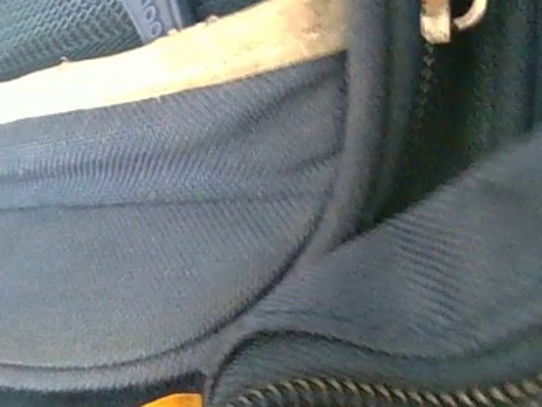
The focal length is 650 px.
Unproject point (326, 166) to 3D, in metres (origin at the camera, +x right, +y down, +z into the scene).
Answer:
(0.007, -0.005, 0.090)

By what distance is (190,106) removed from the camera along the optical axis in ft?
0.32

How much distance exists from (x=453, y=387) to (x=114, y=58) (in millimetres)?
73

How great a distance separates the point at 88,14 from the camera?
0.11 metres

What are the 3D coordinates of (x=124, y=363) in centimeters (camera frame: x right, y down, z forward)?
(-2.4, 2.6, 10.7)

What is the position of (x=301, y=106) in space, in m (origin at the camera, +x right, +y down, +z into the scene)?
(0.004, -0.013, 0.090)

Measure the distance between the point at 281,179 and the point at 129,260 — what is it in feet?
0.11

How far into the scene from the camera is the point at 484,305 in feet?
0.24

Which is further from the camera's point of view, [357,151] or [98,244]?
[98,244]

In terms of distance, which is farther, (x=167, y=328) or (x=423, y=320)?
(x=167, y=328)

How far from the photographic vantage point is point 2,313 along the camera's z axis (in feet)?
0.41

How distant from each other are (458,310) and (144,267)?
0.05 m

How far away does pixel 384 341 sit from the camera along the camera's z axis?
2.90 inches

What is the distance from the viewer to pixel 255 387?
0.07 metres

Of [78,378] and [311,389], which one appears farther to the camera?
[78,378]

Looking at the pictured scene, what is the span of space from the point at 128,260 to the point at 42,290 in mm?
23

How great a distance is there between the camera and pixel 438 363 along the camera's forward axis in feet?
0.23

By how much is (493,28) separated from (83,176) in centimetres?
7.0

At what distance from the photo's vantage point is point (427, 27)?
8.4 cm

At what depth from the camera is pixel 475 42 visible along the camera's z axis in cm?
8.6
